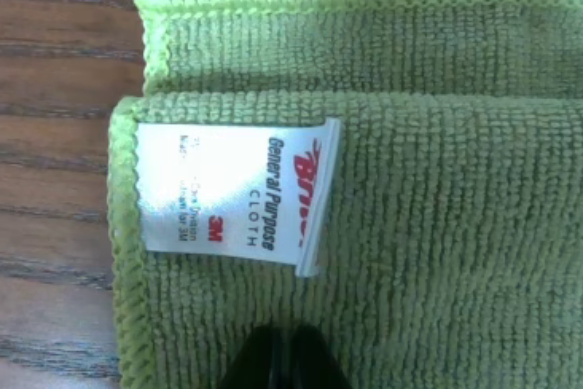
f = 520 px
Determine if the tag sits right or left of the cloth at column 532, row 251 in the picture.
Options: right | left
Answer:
left
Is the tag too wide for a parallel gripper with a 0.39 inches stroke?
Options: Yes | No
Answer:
Yes
